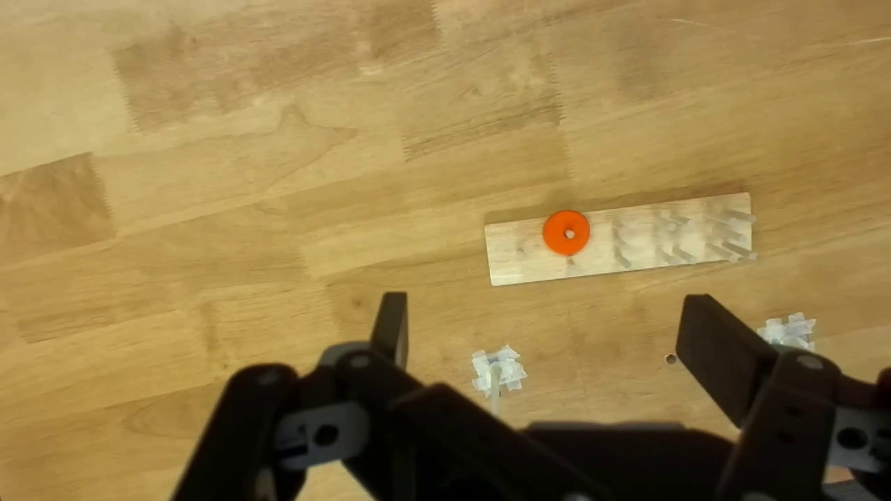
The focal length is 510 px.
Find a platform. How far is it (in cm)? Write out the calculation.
Location: (598, 240)
Edge pixels: (488, 257), (751, 226)
Size in pixels = sqrt((751 - 488)^2 + (257 - 226)^2) = 265 px
Physical size: about 21.4 cm
Distance from the camera = focal length * physical size / size in pixels = 510 * 21.4 / 265 = 41.2 cm
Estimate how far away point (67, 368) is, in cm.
49.3
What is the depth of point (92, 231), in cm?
46.3
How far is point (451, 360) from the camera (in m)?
0.469
